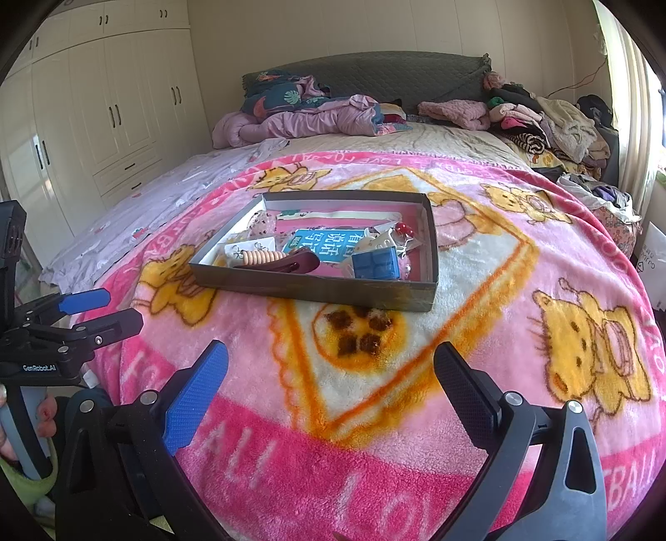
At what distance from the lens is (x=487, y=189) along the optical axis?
1.578ft

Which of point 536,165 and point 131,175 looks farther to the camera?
point 131,175

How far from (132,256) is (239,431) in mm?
482

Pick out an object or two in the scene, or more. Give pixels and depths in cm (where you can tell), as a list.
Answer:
- shallow dark cardboard box [316, 291]: 26.5 cm
- teal booklet [323, 246]: 35.4 cm
- dark red hair clip [291, 260]: 29.7 cm
- blue card [375, 264]: 24.0 cm
- wooden bead bracelet [260, 257]

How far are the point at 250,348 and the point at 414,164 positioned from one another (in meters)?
0.636

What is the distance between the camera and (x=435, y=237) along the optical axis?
0.287 metres

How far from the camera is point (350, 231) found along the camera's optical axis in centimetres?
38.2

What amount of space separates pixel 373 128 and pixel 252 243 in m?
1.082

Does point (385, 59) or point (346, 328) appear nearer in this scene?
point (346, 328)

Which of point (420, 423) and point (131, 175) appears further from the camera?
point (131, 175)

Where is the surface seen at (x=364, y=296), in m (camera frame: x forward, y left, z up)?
(0.255, -0.033, -0.024)

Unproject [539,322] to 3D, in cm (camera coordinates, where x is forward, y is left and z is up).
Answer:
(20.1, -22.2, -5.2)

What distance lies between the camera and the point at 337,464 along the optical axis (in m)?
0.152

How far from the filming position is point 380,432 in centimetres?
16.7

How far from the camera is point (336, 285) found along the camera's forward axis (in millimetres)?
253

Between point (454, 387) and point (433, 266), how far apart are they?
18.9 centimetres

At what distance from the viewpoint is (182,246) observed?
0.440 meters

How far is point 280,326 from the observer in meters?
0.255
